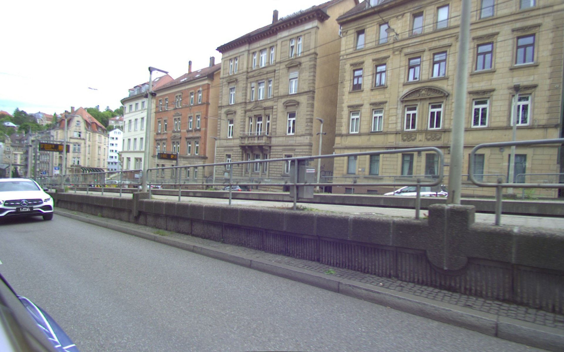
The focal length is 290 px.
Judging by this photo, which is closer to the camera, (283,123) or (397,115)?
(397,115)

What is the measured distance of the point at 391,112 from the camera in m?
22.5

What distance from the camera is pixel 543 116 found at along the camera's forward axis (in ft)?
55.2

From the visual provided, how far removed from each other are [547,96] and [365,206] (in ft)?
59.0

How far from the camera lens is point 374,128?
2391 centimetres

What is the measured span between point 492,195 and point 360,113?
35.4ft

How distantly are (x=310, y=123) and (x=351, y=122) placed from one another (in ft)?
13.5

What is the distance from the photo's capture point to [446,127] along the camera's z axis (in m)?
20.1

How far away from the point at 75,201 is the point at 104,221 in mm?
4188

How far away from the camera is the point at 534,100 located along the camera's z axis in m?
17.1

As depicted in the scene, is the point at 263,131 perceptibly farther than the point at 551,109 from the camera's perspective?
Yes

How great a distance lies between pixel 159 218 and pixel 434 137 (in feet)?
63.2

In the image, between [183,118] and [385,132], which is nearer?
[385,132]

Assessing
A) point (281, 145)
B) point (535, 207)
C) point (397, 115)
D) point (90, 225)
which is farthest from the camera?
point (281, 145)

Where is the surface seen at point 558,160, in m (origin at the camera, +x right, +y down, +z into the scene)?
(15.69, -0.81, 16.35)

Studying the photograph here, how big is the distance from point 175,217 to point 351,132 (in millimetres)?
20349

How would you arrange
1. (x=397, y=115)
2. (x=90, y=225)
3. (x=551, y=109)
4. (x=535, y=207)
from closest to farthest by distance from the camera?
(x=535, y=207) → (x=90, y=225) → (x=551, y=109) → (x=397, y=115)

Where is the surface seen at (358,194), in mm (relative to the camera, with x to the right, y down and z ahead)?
(5964, 1404, 21574)

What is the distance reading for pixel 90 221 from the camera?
402 inches

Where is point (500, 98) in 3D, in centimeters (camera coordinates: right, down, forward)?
(1381, -464, 1817)

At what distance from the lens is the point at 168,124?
45.5 metres

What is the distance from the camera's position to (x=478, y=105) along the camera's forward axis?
1904cm

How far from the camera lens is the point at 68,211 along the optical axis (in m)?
13.2
